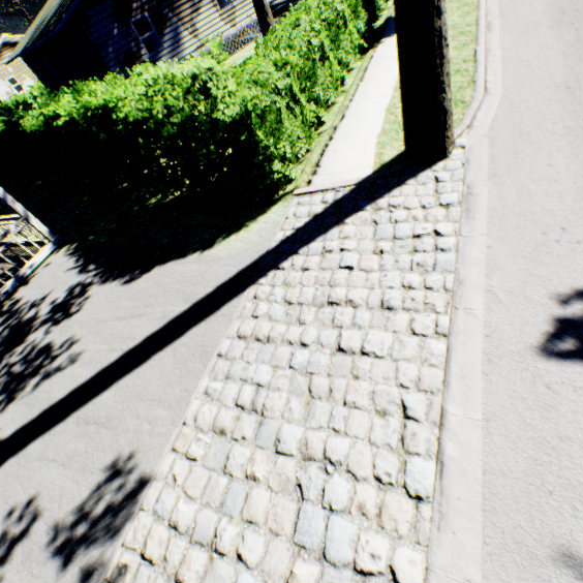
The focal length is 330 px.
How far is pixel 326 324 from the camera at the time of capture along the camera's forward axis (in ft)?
15.7

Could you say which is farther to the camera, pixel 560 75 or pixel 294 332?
pixel 560 75

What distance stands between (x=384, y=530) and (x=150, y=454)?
122 inches

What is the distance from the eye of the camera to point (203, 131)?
6.39 metres

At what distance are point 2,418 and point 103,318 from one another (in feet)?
7.62

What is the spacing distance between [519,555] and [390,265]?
3.45 m

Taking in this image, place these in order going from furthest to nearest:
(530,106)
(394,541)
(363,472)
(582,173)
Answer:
1. (530,106)
2. (582,173)
3. (363,472)
4. (394,541)

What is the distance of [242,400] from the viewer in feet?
14.8

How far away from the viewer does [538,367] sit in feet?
11.7

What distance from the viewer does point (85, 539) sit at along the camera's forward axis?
4.13 m

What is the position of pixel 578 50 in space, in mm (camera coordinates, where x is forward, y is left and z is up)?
(7082, -6272, 5288)

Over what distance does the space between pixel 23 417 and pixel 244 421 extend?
4.41 m

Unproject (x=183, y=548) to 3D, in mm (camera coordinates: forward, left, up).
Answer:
(3652, 1163, -2751)

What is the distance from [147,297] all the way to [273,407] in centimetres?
399

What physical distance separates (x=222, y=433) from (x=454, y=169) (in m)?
5.85

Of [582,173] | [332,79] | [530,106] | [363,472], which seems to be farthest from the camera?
[332,79]

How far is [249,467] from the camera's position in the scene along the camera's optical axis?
392 cm

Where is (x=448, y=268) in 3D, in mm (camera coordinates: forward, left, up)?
(4698, -2218, 336)

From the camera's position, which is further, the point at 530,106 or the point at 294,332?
the point at 530,106

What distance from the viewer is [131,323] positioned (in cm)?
646

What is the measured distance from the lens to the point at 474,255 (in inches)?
184

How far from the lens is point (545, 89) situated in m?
6.59

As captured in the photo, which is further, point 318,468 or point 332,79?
point 332,79
